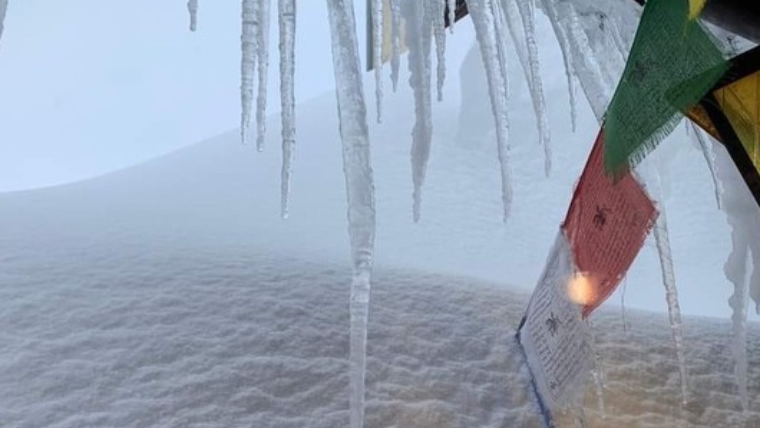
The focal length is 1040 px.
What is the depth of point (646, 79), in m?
1.148
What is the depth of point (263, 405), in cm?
182.4
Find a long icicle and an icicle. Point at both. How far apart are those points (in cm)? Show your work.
Long icicle: at (491, 66), depth: about 144.8 cm
Icicle: at (736, 259), depth: about 165.0 cm
Offset across the image: about 46.7 cm
Depth offset = 165.0 - 144.8 = 20.2 cm
Total distance = sqrt(offset across the image^2 + depth offset^2) = sqrt(46.7^2 + 20.2^2) = 50.9 cm
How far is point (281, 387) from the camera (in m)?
1.900
